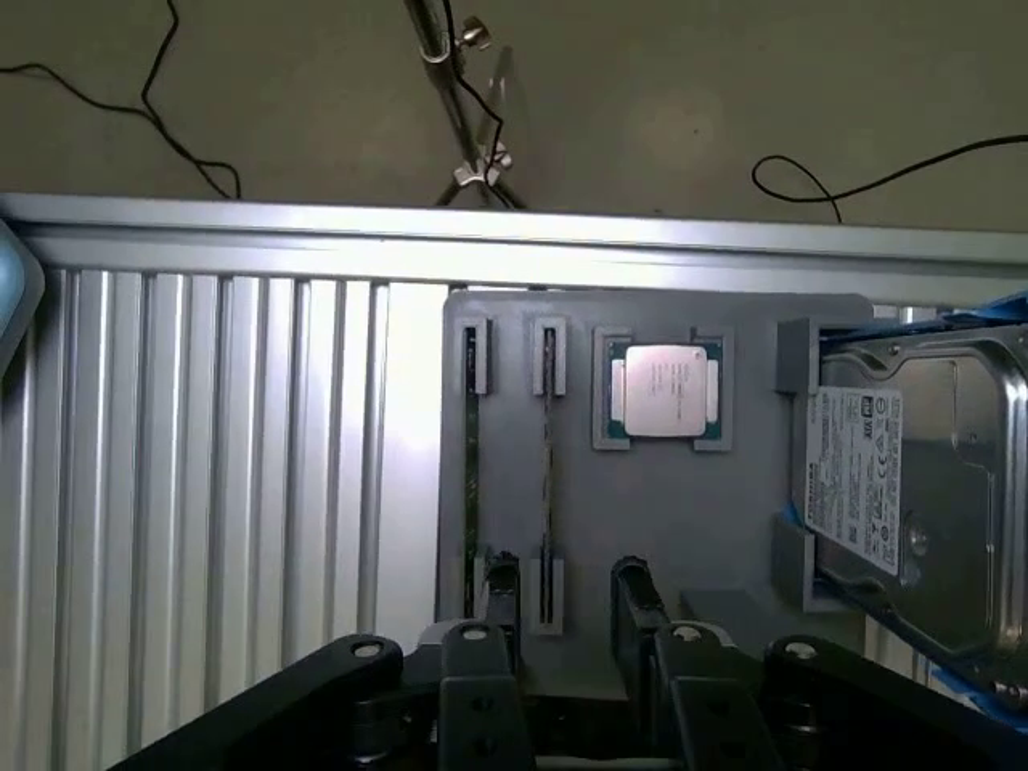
If this image were split down the middle into two tiles, which tile would hold the hard drive seen at (x=916, y=506), left or right?
=> Right
To help someone find the hard drive seen at (x=916, y=506), should I tell them to look left of the square silver processor seen at (x=665, y=376) in the image?
=> No
If the picture loses rows of pixels from its top, does the hard drive seen at (x=916, y=506) outlast the square silver processor seen at (x=665, y=376)?
=> Yes
